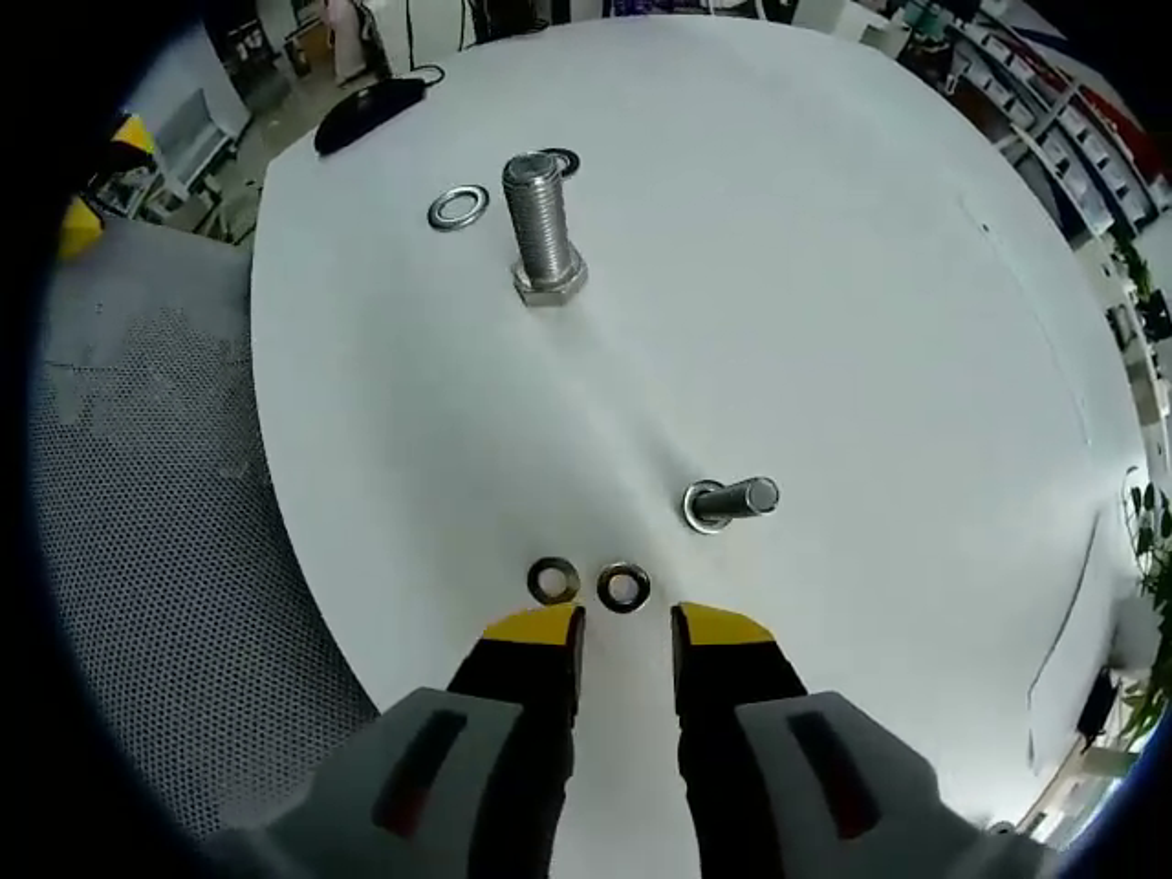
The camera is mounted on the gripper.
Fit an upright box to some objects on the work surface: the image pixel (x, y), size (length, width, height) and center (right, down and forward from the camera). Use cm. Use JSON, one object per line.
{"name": "silver metal bolt", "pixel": [709, 506], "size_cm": [1.8, 1.5, 6.2], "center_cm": [4.1, 1.9, 11.1]}
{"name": "silver metal bolt", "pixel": [548, 271], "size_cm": [3.0, 2.2, 6.8], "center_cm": [-1.7, -7.3, 13.1]}

